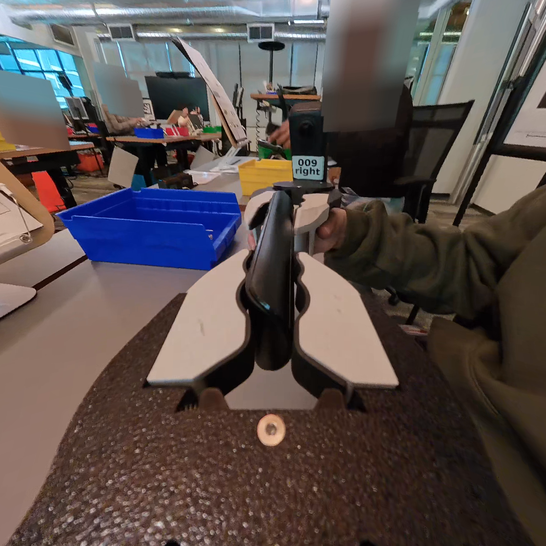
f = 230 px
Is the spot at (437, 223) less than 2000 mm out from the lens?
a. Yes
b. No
b

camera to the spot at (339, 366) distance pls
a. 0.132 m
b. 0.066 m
b

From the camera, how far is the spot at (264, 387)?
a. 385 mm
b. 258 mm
b

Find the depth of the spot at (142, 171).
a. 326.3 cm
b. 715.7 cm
a

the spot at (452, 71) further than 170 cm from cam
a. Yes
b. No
a

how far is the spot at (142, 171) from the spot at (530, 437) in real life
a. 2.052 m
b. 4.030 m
b

